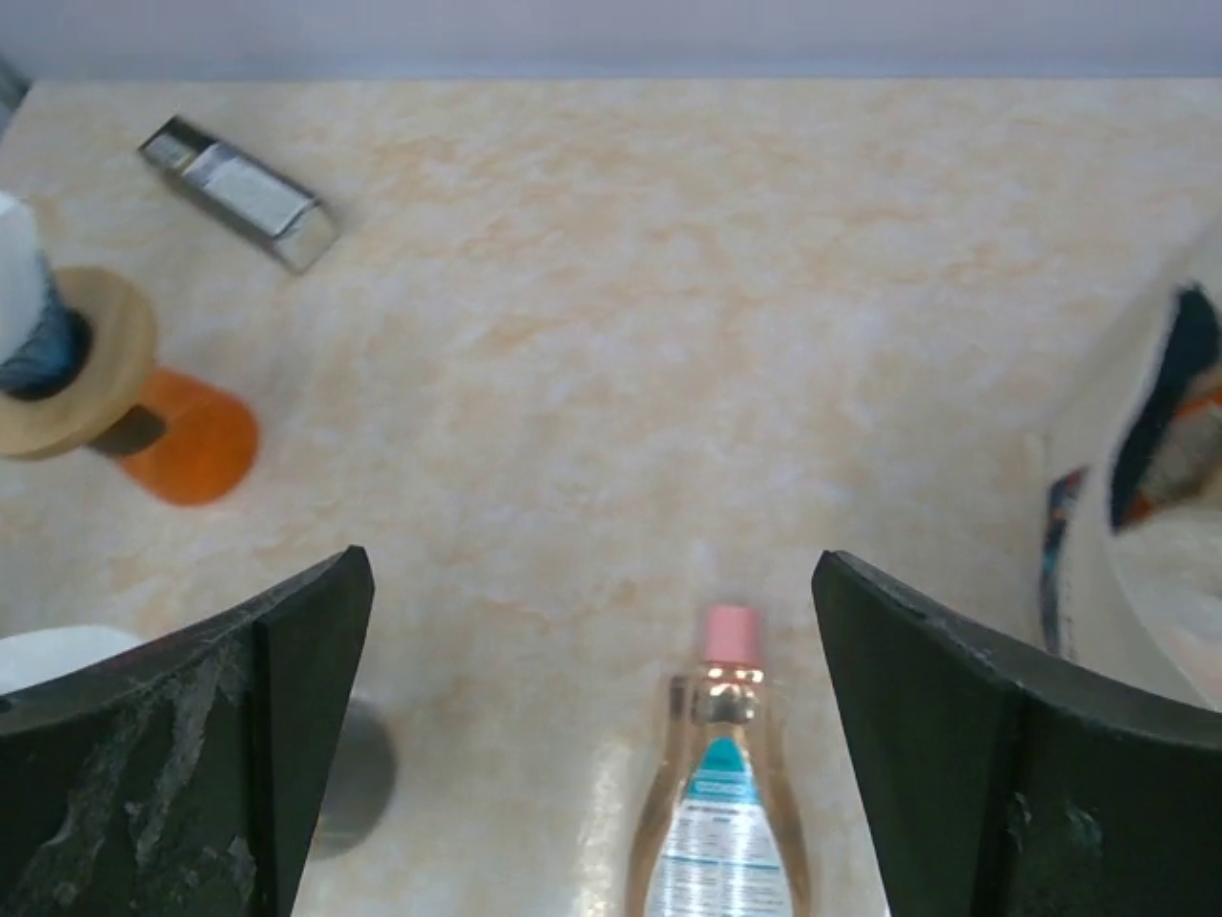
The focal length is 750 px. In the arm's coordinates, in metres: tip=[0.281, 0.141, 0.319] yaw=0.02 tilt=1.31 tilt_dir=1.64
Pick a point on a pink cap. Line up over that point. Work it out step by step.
Pink cap: at (732, 629)
Where the gripper would land: (682, 716)
Gap right in the image ≈ 0.028 m
Gap up in the image ≈ 0.044 m
Image right, in the arm's axes = (cos(yaw), sin(yaw)) = (cos(0.02), sin(0.02)) = (1.000, 0.020)
Image up, in the arm's axes = (-sin(yaw), cos(yaw)) = (-0.020, 1.000)
Move = gap right · image right + gap up · image up = 0.028 · (1.000, 0.020) + 0.044 · (-0.020, 1.000) = (0.027, 0.045) m
Target = tip + move = (0.281, 0.141) + (0.027, 0.045) = (0.308, 0.186) m
Length of the move = √(0.027² + 0.045²) = 0.052 m
Lined up before the move (within 0.02 m)? 0.052 ≥ 0.02, so no
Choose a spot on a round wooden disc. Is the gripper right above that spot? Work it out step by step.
Round wooden disc: at (44, 428)
Where the gripper would land: (682, 716)
Gap right in the image ≈ -0.327 m
Gap up in the image ≈ 0.137 m
Image right, in the arm's axes = (cos(yaw), sin(yaw)) = (cos(0.02), sin(0.02)) = (1.000, 0.020)
Image up, in the arm's axes = (-sin(yaw), cos(yaw)) = (-0.020, 1.000)
Move = gap right · image right + gap up · image up = -0.327 · (1.000, 0.020) + 0.137 · (-0.020, 1.000) = (-0.330, 0.130) m
Target = tip + move = (0.281, 0.141) + (-0.330, 0.130) = (-0.049, 0.271) m
Length of the move = √((-0.330)² + 0.130²) = 0.355 m
Lined up (within 0.02 m)? 0.355 ≥ 0.02, so no
